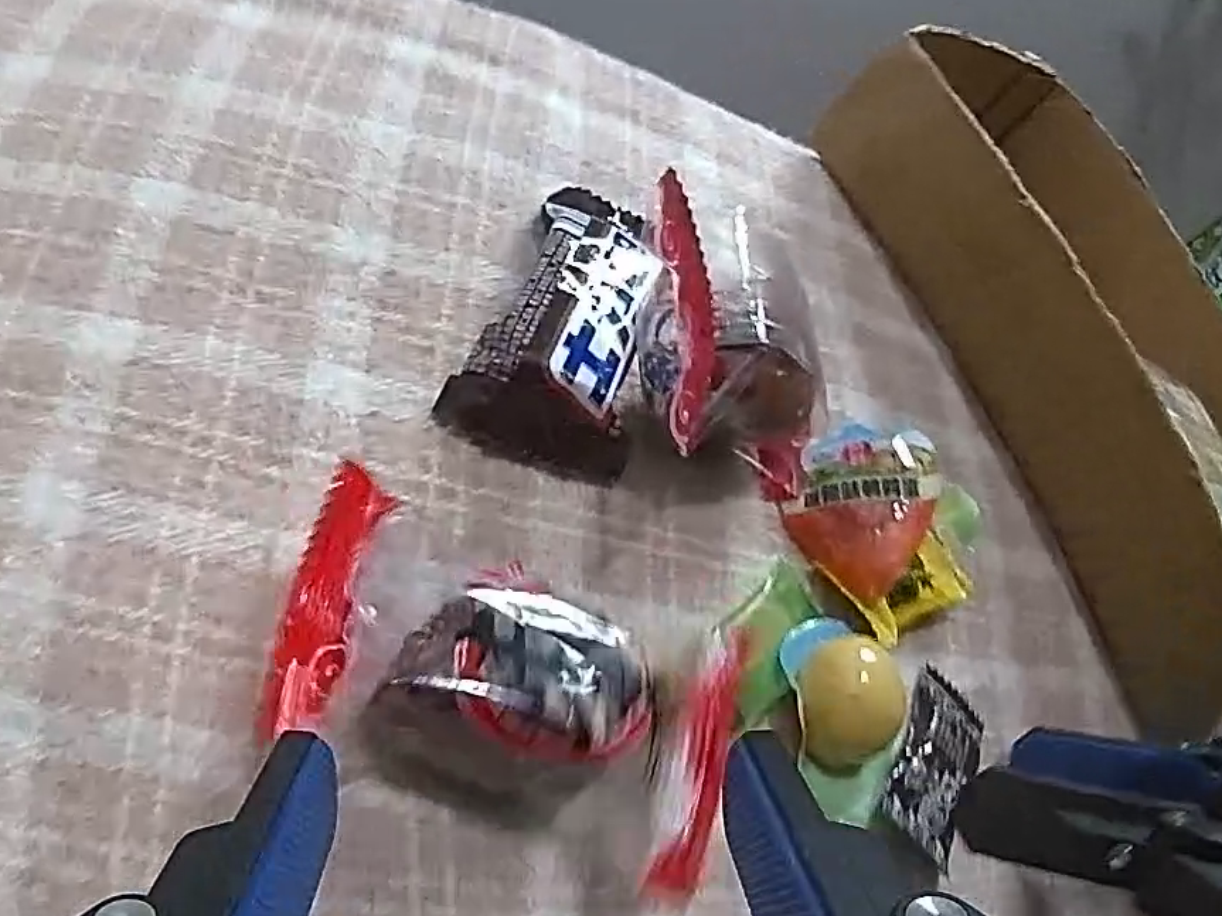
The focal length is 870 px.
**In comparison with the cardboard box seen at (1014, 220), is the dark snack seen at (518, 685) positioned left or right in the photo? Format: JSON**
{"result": "left"}

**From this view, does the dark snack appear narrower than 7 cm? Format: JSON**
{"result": true}

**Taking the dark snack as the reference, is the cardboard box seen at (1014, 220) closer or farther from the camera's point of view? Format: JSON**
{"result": "farther"}

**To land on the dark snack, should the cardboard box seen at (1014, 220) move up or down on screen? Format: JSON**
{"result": "down"}

